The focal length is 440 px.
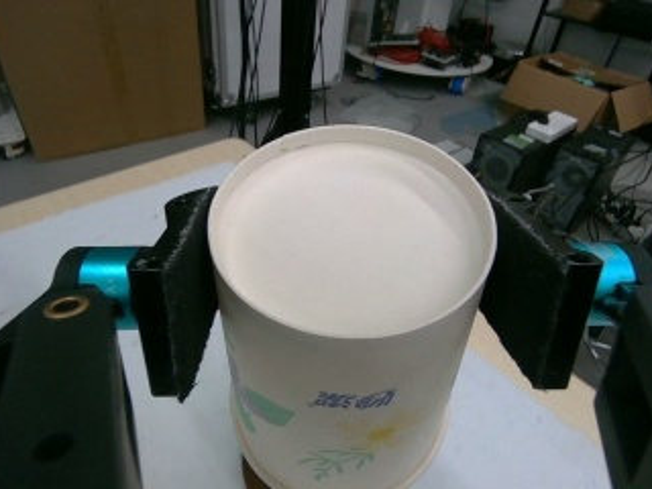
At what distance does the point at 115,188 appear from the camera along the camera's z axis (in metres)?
0.607

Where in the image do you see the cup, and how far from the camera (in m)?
(351, 267), 0.084 m

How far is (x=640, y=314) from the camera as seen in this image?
6.6 cm

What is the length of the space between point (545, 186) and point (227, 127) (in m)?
1.413

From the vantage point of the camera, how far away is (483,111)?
2.641 metres

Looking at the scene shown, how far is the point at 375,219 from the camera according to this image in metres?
0.091

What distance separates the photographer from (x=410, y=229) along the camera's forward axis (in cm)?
9.0

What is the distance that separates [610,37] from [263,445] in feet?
10.879

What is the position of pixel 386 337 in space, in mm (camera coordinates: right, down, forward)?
(10, 15, 73)

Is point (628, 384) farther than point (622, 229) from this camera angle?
No

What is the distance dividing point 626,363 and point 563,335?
1.0 cm

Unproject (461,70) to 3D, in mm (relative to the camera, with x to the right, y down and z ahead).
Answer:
(827, -1066, 2729)

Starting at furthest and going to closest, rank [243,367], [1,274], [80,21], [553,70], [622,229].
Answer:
[553,70] → [622,229] → [80,21] → [1,274] → [243,367]

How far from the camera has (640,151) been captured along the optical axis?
7.574ft

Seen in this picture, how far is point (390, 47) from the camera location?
279.4cm

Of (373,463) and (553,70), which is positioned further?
(553,70)

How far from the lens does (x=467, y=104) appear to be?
267.6 cm

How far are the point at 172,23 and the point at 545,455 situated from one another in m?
1.907
